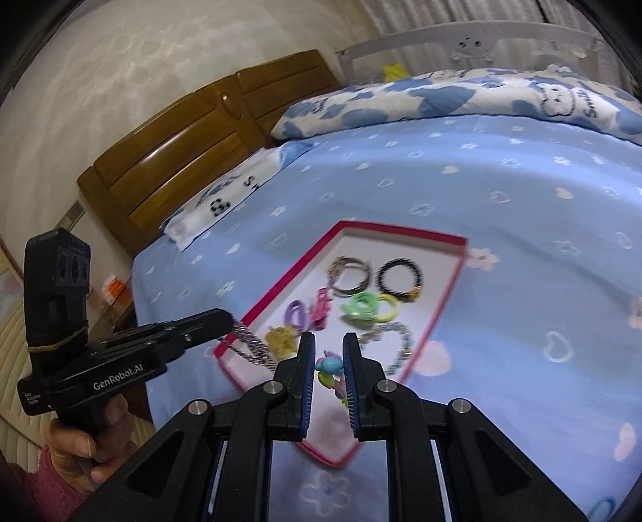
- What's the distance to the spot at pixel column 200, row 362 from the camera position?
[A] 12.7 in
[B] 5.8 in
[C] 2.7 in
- A
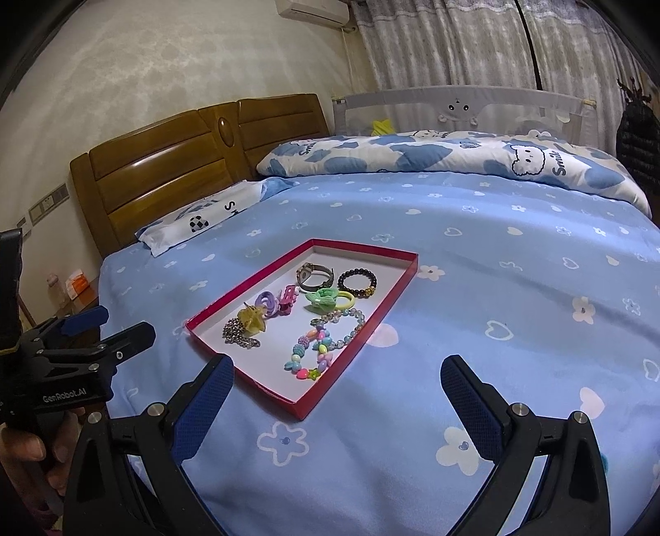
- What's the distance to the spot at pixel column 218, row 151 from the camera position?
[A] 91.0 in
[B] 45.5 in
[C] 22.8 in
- B
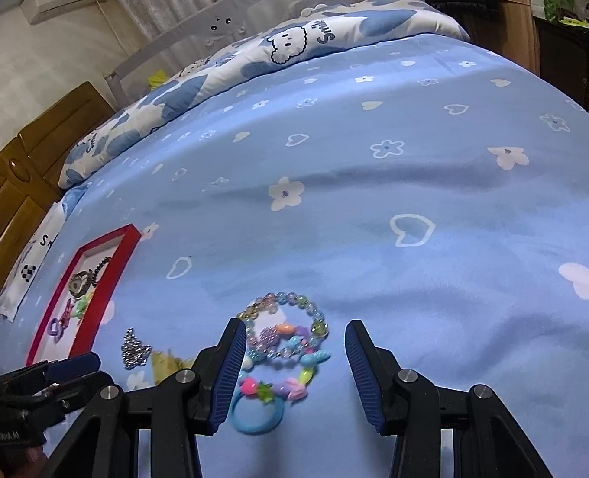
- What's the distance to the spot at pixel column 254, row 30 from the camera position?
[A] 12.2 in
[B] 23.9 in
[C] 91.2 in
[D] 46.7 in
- D
